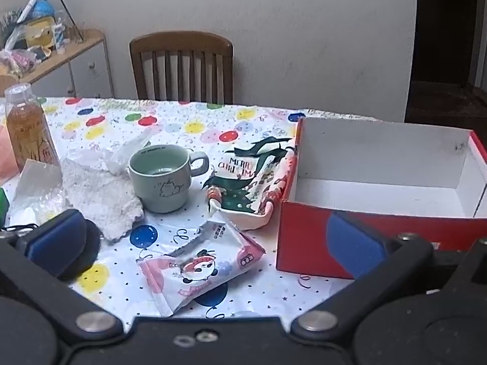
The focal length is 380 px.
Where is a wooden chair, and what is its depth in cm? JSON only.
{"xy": [184, 72], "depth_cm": 154.0}
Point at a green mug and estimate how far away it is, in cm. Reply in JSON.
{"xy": [161, 178], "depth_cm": 49.1}
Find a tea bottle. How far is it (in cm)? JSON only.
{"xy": [27, 130], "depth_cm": 52.6}
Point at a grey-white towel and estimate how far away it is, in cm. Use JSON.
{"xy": [98, 193], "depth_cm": 54.9}
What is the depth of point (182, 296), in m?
0.369
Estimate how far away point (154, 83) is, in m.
1.585
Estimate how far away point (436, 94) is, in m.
2.634
